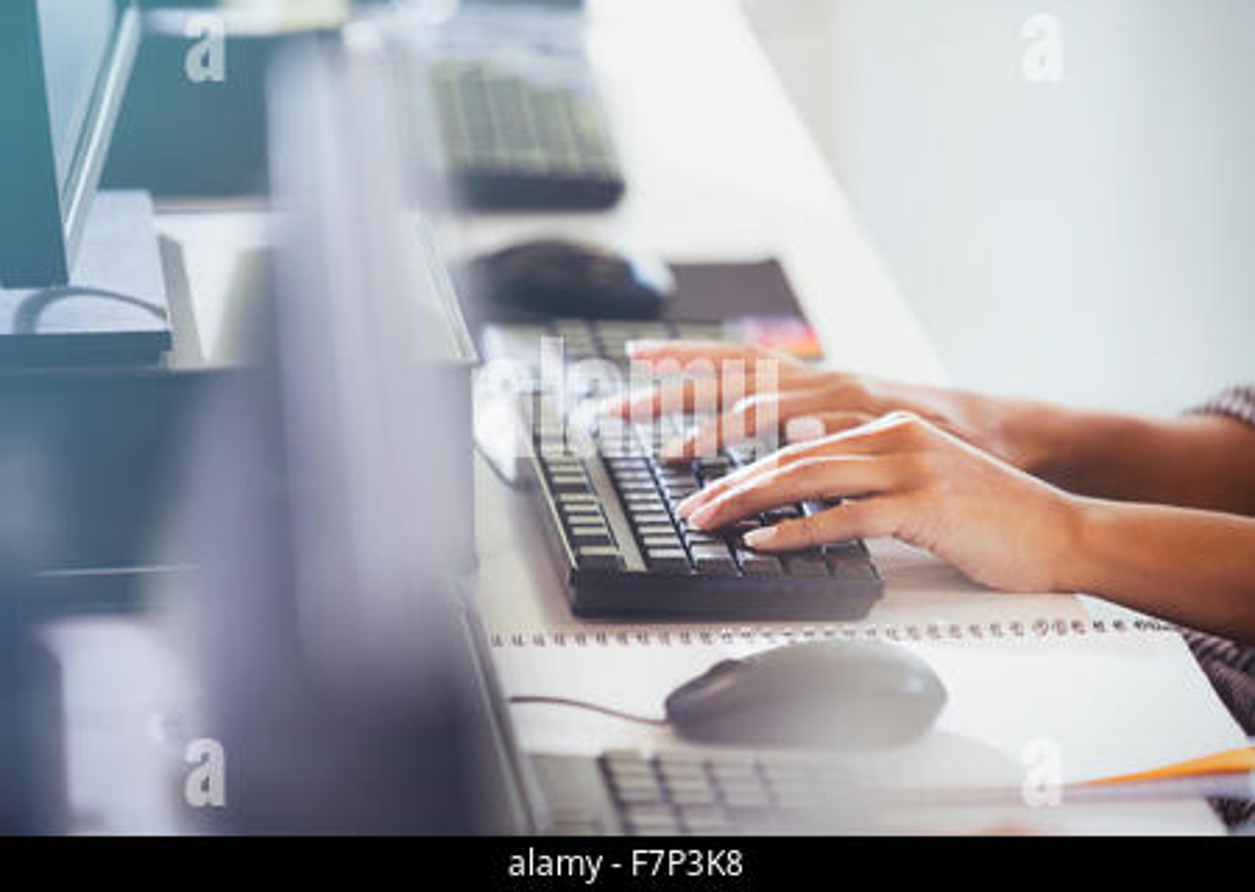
Estimate the distance between the camera and the notebook spiral binding. (in millimetres) Answer: 1127
Estimate the distance between the camera and the black keyboard located at x=648, y=528. (in millimetres) Answer: 1152
Estimate the distance between the camera and the computer mouse located at x=812, y=698. (in millimetres) Answer: 1022
Actual length of the notebook spiral binding, please. (in millimetres) Answer: 314
Guess the length of the computer mouse located at x=812, y=698. (in millimetres) Answer: 113
